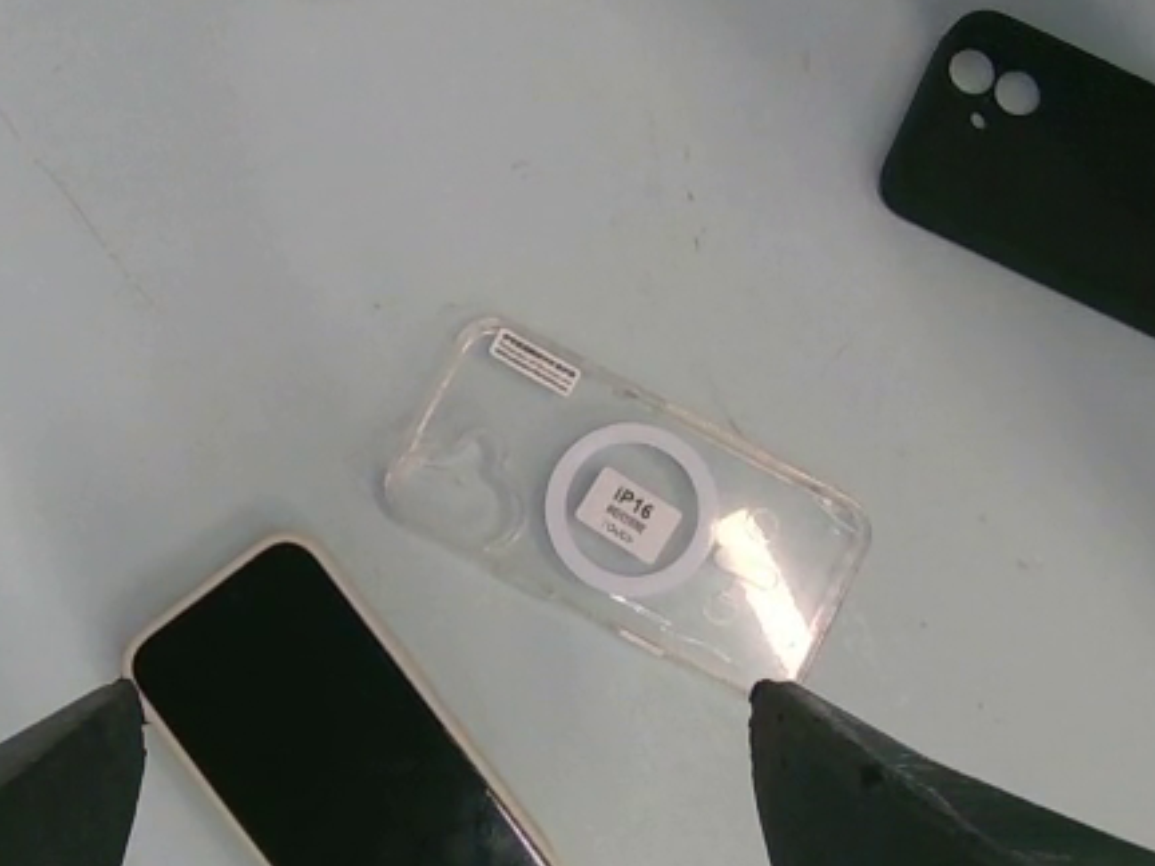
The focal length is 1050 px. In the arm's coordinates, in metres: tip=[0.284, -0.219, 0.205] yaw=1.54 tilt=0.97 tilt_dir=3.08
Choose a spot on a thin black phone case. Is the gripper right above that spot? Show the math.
Thin black phone case: at (1121, 196)
Going straight down, the gripper lands at: (429, 689)
Gap right in the image ≈ 0.238 m
Gap up in the image ≈ 0.164 m
Image right, in the arm's axes = (cos(yaw), sin(yaw)) = (cos(1.54), sin(1.54)) = (0.031, 1.000)
Image up, in the arm's axes = (-sin(yaw), cos(yaw)) = (-1.000, 0.031)
Move = gap right × image right + gap up × image up = 0.238 × (0.031, 1.000) + 0.164 × (-1.000, 0.031) = (-0.157, 0.243) m
Target = tip + move = (0.284, -0.219) + (-0.157, 0.243) = (0.127, 0.024) m
Distance to move = √((-0.157)² + 0.243²) = 0.289 m
Lined up (within 0.02 m)? 0.289 ≥ 0.02, so no
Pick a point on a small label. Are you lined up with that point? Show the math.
Small label: at (621, 511)
Going straight down, the gripper lands at: (429, 689)
Gap right in the image ≈ 0.062 m
Gap up in the image ≈ 0.056 m
Image right, in the arm's axes = (cos(yaw), sin(yaw)) = (cos(1.54), sin(1.54)) = (0.031, 1.000)
Image up, in the arm's axes = (-sin(yaw), cos(yaw)) = (-1.000, 0.031)
Move = gap right × image right + gap up × image up = 0.062 × (0.031, 1.000) + 0.056 × (-1.000, 0.031) = (-0.054, 0.064) m
Target = tip + move = (0.284, -0.219) + (-0.054, 0.064) = (0.230, -0.155) m
Distance to move = √((-0.054)² + 0.064²) = 0.084 m
Lined up (within 0.02 m)? 0.084 ≥ 0.02, so no
